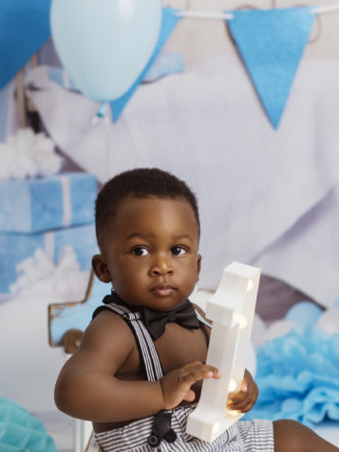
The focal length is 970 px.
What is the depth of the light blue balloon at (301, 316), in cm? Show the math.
Opposite edges: (312, 302), (295, 327)
True size ≈ 9.1 cm
Size in the image = √((312 - 295)² + (327 - 302)²) = 30 px
Distance from the camera = focal length × true size / size in the image = 970 × 9.1 / 30 = 294.2 cm
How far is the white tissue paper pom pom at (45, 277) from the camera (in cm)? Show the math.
Opposite edges: (16, 273), (91, 274)
True size ≈ 21.8 cm
Size in the image = √((91 - 16)² + (274 - 273)²) = 75 px
Distance from the camera = focal length × true size / size in the image = 970 × 21.8 / 75 = 281.9 cm
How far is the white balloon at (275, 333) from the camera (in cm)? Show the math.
Opposite edges: (253, 339), (293, 322)
True size ≈ 12.9 cm
Size in the image = √((293 - 253)² + (339 - 322)²) = 43 px
Distance from the camera = focal length × true size / size in the image = 970 × 12.9 / 43 = 291.0 cm
